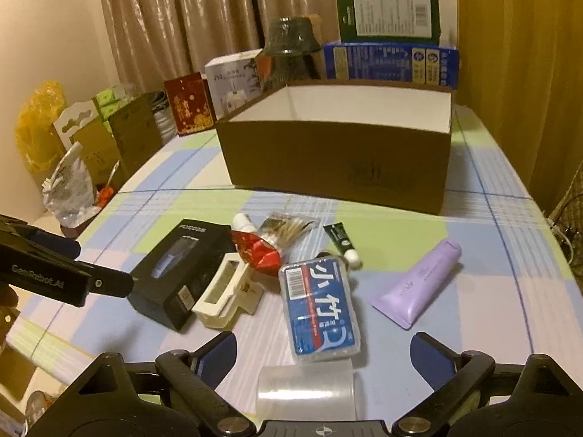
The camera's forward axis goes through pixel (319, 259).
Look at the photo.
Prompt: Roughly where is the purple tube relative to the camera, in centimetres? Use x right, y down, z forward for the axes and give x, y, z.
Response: (7.7, 3.6, 28.1)

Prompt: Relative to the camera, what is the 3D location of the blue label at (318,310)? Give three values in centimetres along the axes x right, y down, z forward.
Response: (-0.4, 3.9, 24.4)

